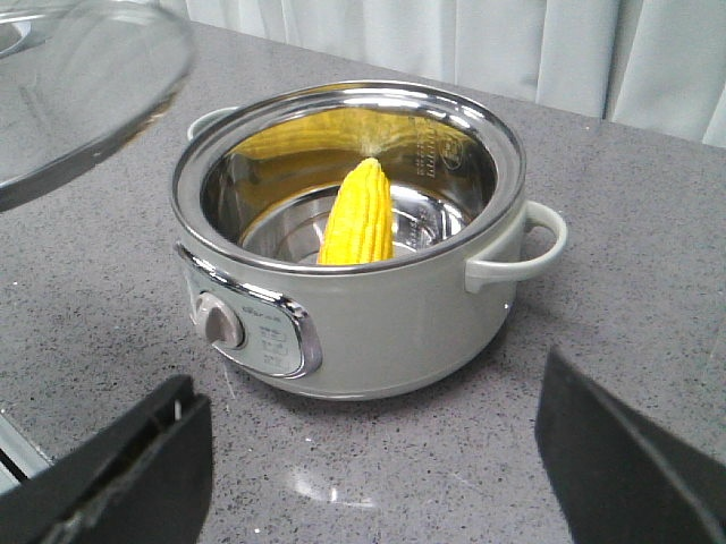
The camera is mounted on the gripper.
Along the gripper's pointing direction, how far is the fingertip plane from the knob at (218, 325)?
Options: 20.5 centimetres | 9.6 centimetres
20.5 centimetres

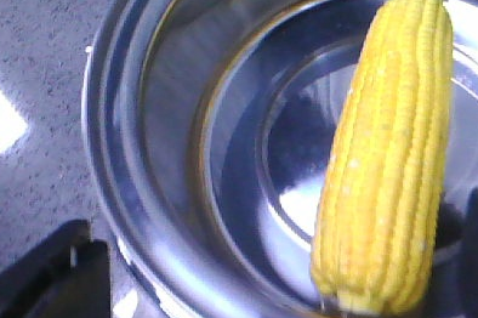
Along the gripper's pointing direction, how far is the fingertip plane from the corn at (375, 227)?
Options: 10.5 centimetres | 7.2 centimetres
10.5 centimetres

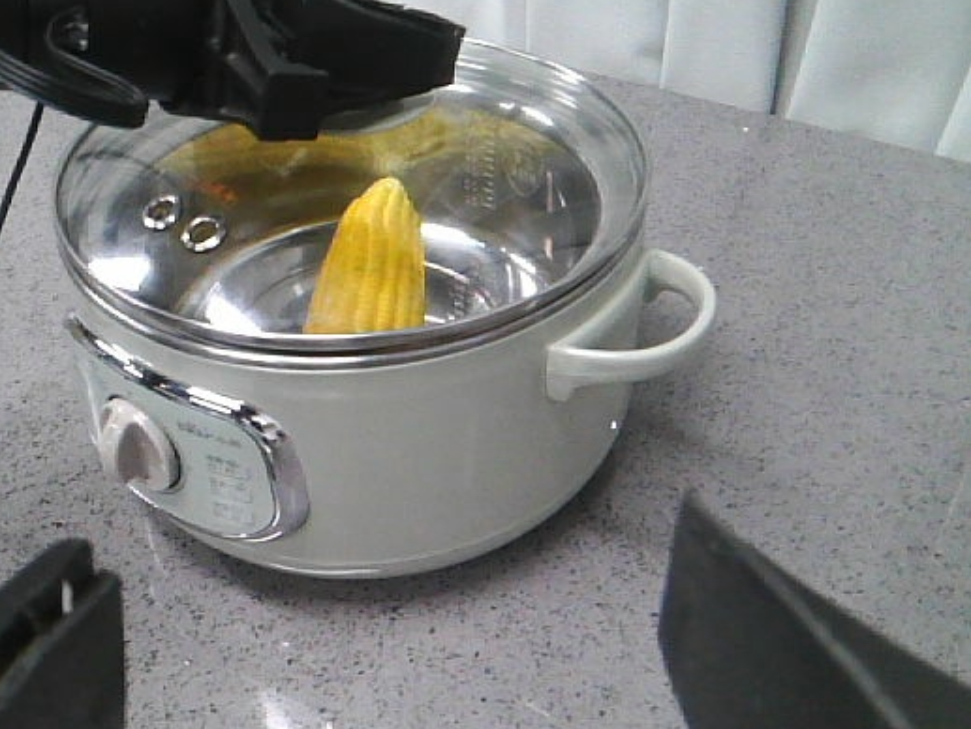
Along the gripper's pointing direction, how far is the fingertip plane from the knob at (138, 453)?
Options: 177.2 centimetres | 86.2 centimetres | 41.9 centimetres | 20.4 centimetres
20.4 centimetres

